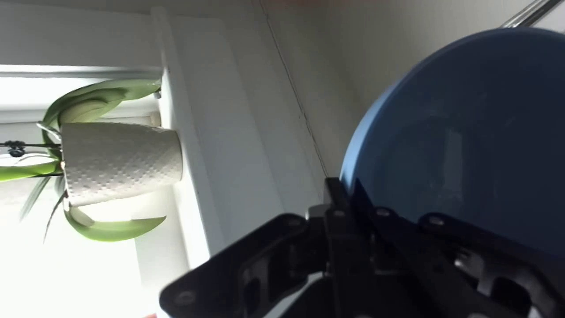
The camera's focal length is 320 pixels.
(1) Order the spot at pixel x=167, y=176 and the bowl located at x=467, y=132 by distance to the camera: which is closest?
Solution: The bowl located at x=467, y=132
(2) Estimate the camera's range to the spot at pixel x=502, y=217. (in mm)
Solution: 186 millimetres
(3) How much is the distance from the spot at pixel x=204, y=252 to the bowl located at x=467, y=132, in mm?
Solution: 255 millimetres
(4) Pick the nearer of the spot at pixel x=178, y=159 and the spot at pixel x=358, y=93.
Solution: The spot at pixel x=178, y=159
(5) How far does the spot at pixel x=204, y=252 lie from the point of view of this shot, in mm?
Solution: 324 millimetres
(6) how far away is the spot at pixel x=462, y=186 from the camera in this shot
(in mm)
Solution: 190 millimetres
